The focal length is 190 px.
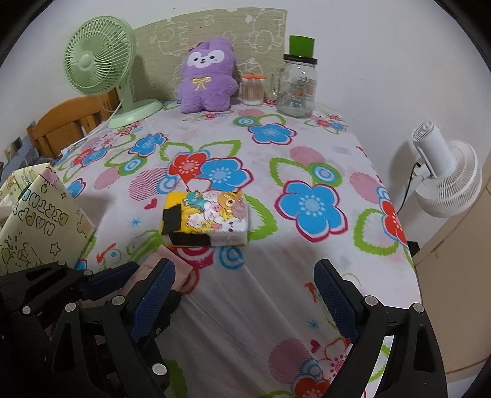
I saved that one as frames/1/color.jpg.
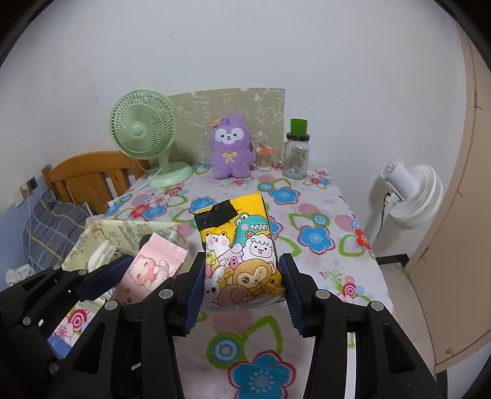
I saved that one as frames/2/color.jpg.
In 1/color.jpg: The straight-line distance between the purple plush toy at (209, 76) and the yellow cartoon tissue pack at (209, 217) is 0.357 meters.
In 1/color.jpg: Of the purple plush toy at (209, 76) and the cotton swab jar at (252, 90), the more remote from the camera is the cotton swab jar.
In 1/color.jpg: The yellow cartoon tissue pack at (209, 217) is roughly 0.050 meters across.
